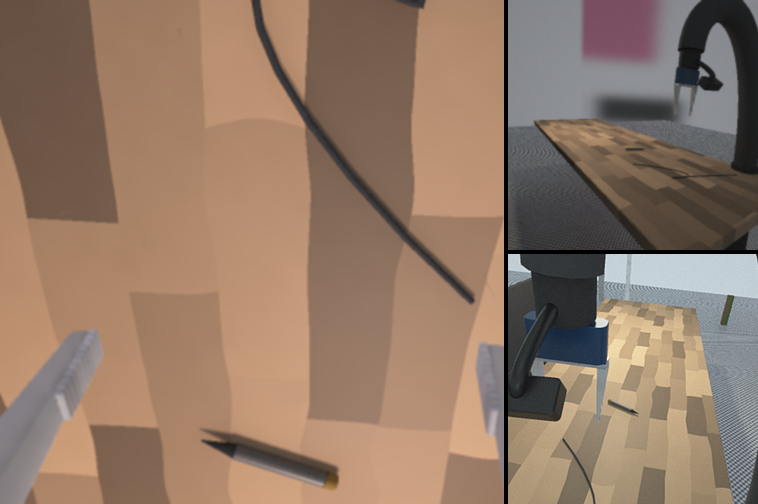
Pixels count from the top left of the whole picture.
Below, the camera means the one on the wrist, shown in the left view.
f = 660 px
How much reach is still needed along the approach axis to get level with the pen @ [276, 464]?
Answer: about 18.8 cm
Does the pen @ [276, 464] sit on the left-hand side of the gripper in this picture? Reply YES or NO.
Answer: YES
